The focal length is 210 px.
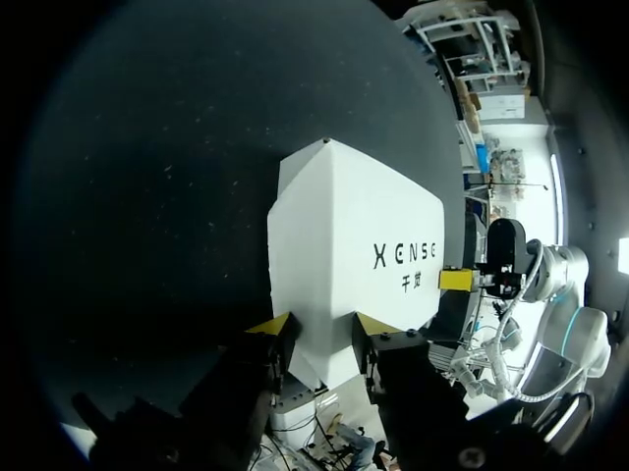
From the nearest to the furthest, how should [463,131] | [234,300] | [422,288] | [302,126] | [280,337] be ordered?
[280,337] → [234,300] → [302,126] → [422,288] → [463,131]

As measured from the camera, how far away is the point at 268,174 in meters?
0.116

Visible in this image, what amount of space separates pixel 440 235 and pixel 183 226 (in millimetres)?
253

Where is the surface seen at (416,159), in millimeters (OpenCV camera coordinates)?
(135, -122, 264)

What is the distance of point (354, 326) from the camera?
0.357ft

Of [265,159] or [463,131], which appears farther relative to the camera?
[463,131]

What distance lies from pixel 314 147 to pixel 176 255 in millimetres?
89

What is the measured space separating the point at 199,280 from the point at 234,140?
7.9cm

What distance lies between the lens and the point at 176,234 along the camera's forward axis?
8.3 centimetres

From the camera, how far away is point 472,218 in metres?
0.877

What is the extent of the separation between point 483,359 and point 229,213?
85.14 inches

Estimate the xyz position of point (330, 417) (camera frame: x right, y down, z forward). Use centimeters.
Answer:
(6.3, 157.3, 136.2)

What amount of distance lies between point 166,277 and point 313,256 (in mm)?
76

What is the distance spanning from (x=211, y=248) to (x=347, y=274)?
7.3cm

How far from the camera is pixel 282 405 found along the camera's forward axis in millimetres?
692

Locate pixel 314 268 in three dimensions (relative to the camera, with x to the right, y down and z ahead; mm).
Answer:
(-5, 13, 102)

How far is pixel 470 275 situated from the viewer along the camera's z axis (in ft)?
0.673

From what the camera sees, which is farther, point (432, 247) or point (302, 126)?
point (432, 247)

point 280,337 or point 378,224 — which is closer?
point 280,337

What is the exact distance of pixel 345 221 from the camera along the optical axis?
102 mm

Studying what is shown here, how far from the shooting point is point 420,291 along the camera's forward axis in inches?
7.34

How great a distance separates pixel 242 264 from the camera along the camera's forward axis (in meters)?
0.109

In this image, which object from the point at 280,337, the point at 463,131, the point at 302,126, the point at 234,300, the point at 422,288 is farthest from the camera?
the point at 463,131
